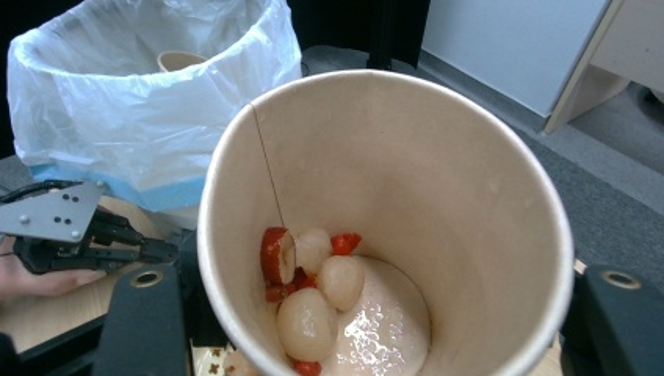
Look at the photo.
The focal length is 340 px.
Tell me which of pixel column 584, row 243 and pixel column 25, row 55 is more distant from the lens.
pixel column 584, row 243
Distance of pixel column 511, row 57 from the lens? I need it in inches. Leave out the unit.
56.3
Tell me the distance from the viewpoint to pixel column 636, row 359. I need it in inches. Leave out the unit.
2.0
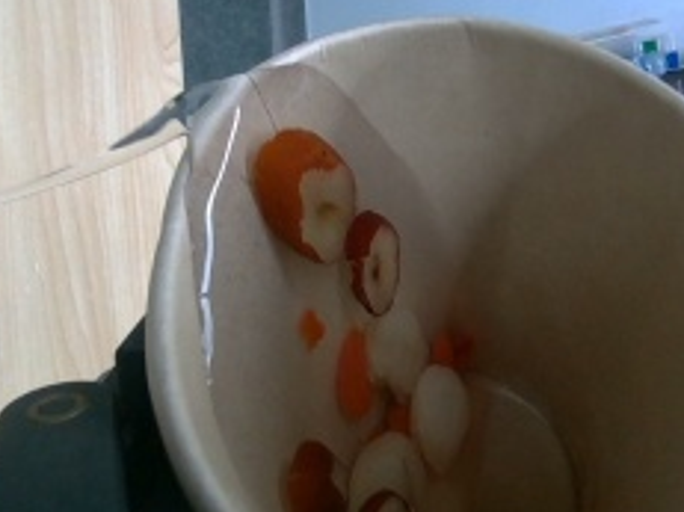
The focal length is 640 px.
Tell me which of pixel column 655, row 164 and pixel column 641, row 34 is more distant from the lens.
pixel column 641, row 34
Distance of pixel column 623, row 122 from the lens? I need it in inches. Leave out the unit.
3.8
Tell me the distance from the viewpoint to pixel column 48, row 442. I need it in inches. Leave out the unit.
2.7
